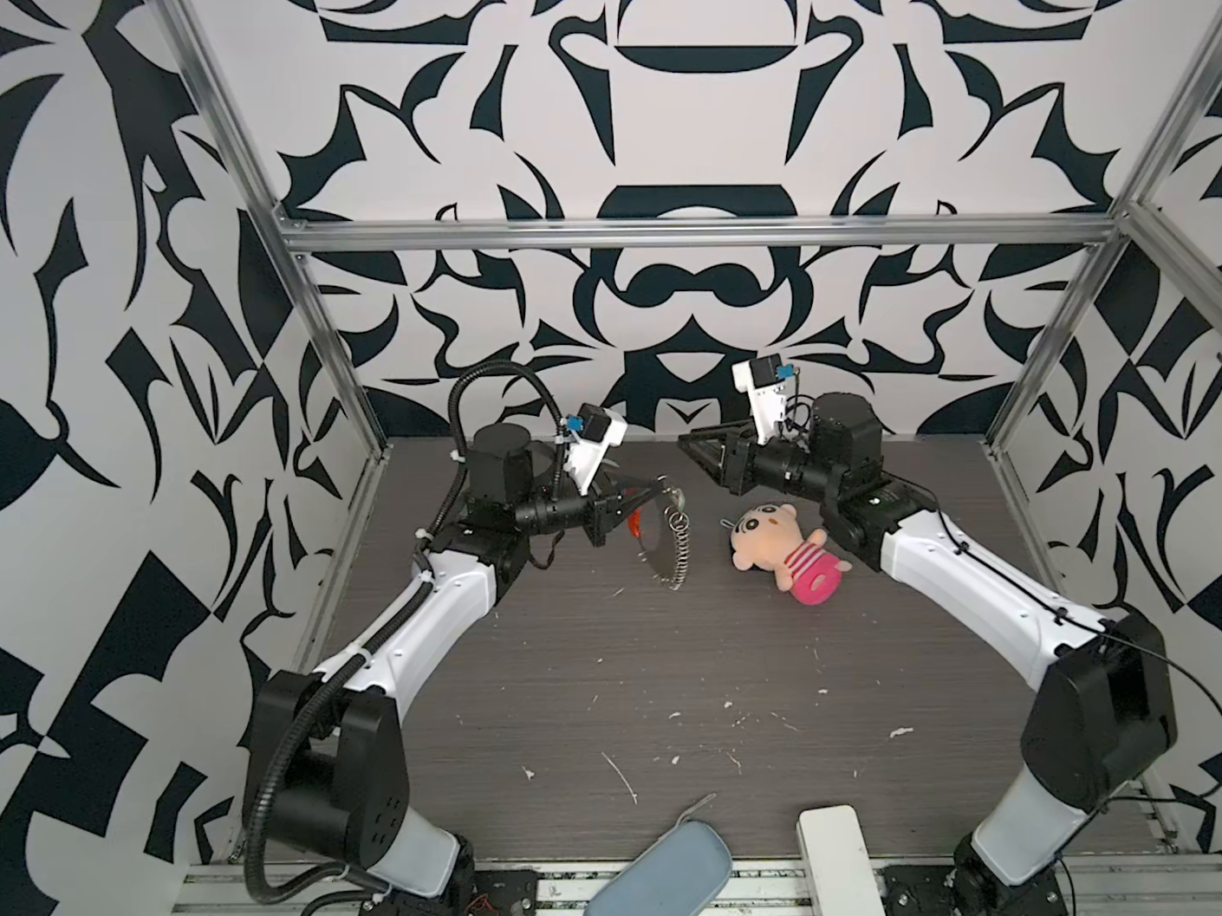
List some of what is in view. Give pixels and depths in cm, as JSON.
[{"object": "pink plush doll", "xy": [767, 536], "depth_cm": 100.4}]
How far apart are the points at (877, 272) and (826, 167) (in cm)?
19.7
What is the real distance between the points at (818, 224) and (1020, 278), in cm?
35.5
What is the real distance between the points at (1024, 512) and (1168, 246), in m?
0.502
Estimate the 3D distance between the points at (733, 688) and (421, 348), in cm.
76.7
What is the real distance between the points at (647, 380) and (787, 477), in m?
0.545
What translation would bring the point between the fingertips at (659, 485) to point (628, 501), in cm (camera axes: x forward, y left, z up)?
-0.9, 3.6, -1.9
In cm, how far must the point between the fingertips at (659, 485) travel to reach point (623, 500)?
4.6
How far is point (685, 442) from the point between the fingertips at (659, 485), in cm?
6.1
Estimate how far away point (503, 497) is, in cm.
64.8
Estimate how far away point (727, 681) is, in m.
0.940
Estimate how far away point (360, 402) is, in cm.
118.7
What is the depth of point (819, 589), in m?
0.969
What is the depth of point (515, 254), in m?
1.005
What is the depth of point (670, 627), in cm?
98.9
